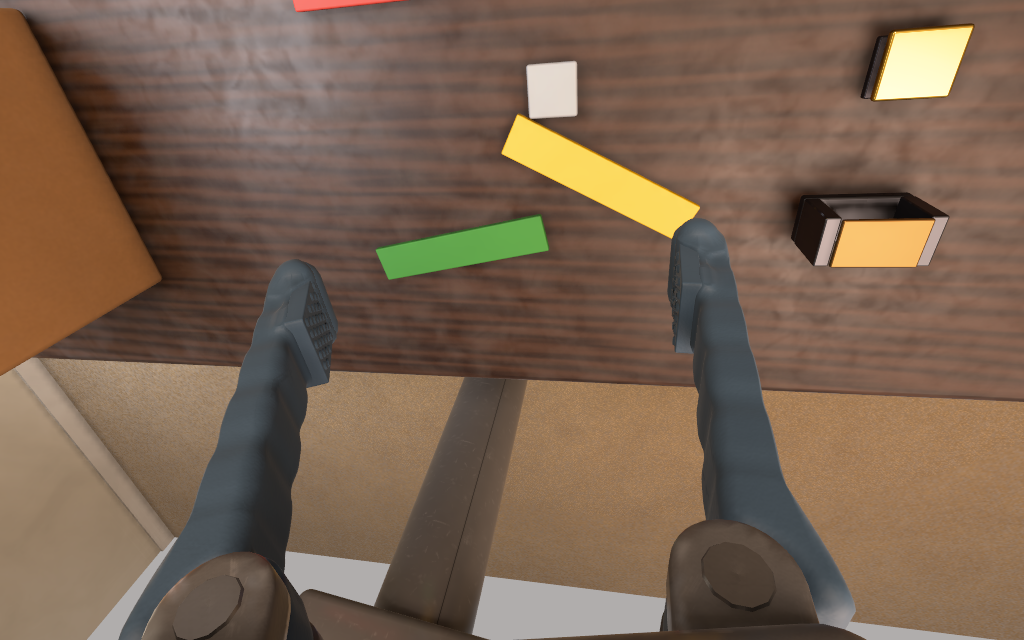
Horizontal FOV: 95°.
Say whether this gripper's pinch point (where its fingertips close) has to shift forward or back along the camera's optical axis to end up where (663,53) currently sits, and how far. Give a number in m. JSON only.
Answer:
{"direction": "forward", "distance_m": 0.271}

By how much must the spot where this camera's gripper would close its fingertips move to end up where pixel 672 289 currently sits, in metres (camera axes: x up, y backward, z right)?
(-0.005, 0.010, 0.062)

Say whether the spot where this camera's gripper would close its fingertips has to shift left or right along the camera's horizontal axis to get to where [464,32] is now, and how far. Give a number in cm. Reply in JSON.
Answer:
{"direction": "left", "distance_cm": 4.1}

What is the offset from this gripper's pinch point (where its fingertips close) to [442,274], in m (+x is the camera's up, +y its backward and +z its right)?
(0.044, -0.443, -0.085)

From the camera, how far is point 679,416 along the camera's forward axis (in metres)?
1.681

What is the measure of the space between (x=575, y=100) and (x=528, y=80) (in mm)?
51

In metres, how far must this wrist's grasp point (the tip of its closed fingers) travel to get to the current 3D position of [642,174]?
0.390

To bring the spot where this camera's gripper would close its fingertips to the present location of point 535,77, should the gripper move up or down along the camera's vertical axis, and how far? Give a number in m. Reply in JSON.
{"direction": "up", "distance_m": 0.224}

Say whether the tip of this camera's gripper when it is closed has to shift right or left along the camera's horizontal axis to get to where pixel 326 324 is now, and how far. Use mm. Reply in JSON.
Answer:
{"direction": "left", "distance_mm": 60}

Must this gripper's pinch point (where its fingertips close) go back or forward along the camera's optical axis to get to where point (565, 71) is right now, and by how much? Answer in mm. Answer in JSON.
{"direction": "forward", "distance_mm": 283}

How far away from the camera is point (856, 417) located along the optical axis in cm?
155.7

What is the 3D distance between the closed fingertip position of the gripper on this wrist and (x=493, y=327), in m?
0.476

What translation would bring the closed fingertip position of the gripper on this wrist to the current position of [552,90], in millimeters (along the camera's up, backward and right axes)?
(213, -294, 46)

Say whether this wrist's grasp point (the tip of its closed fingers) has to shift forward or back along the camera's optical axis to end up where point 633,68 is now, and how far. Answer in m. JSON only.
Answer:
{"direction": "forward", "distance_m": 0.282}

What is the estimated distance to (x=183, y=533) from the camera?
0.274 ft

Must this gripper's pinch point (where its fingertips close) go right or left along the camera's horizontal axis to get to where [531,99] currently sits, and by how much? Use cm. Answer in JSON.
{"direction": "right", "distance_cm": 2.6}

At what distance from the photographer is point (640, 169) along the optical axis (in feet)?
1.662

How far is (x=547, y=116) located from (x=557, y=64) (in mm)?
48

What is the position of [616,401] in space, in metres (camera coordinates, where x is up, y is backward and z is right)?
(-0.292, -1.692, 0.375)

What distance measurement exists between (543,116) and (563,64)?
51 mm
